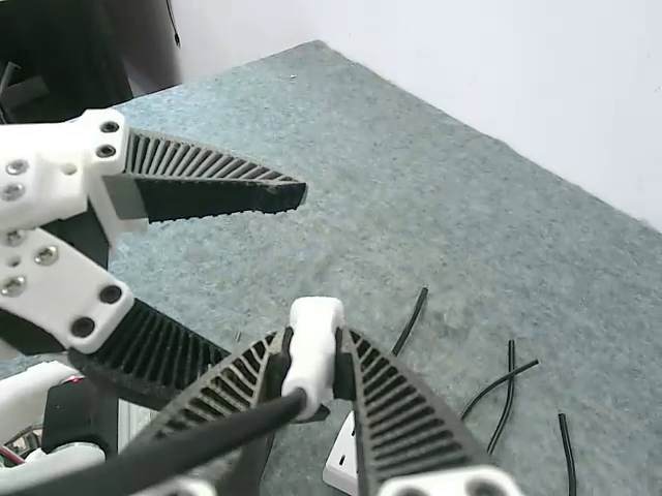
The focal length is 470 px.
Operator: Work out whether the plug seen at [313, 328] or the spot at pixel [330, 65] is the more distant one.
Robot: The spot at pixel [330, 65], by depth.
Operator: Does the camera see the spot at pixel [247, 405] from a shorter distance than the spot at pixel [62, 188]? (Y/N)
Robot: Y
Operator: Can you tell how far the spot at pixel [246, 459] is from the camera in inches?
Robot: 3.4 in.
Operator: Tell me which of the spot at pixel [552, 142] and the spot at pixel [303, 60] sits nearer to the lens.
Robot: The spot at pixel [552, 142], it seems.
